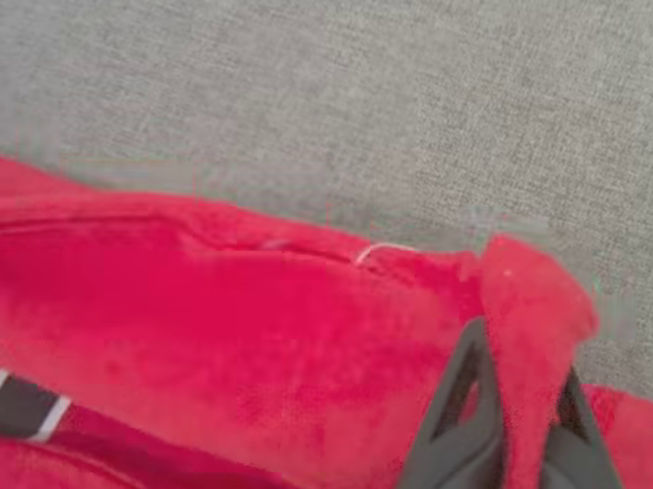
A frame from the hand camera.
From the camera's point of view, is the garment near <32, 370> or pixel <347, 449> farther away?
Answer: garment near <32, 370>
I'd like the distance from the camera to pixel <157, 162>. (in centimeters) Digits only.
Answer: 21.2
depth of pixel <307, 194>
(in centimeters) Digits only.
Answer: 19.8
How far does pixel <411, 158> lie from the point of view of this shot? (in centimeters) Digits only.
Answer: 19.5
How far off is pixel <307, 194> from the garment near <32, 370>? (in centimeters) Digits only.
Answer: 7.8
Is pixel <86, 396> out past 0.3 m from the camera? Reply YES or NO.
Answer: NO.
